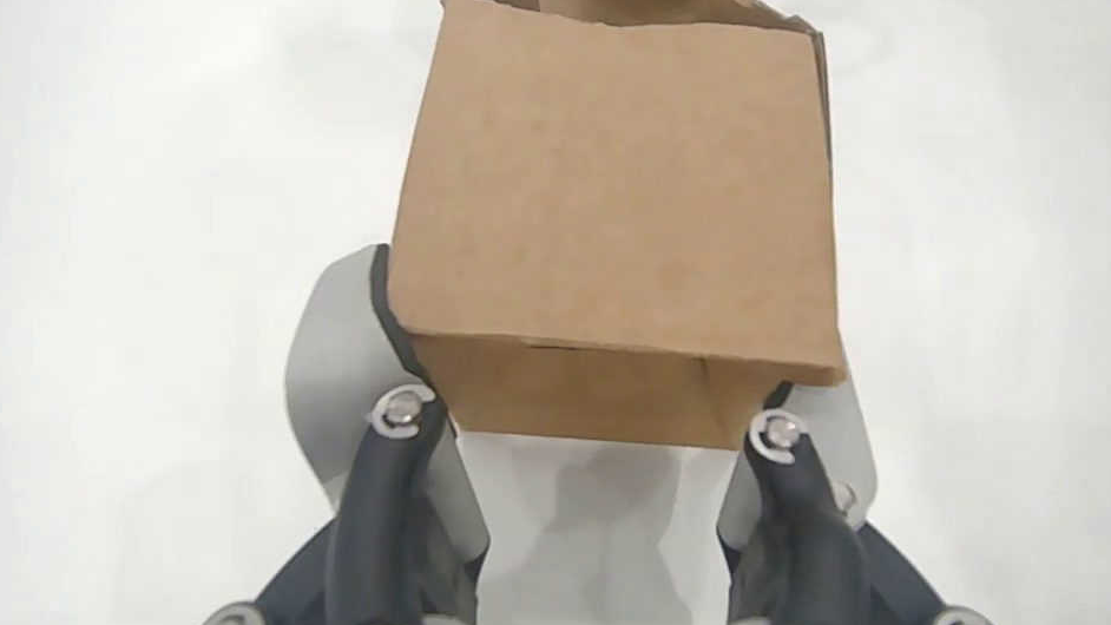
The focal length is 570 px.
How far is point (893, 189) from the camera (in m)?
0.206
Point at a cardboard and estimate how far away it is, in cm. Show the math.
Location: (611, 257)
Edges: (404, 182), (830, 212)
Apparent size = √((830 − 404)² + (212 − 182)²) = 427 px
Physical size ≈ 8.0 cm
Distance from the camera = focal length × physical size / apparent size = 570 × 8.0 / 427 = 10.7 cm
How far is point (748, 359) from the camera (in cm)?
9.2
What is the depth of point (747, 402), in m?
0.107
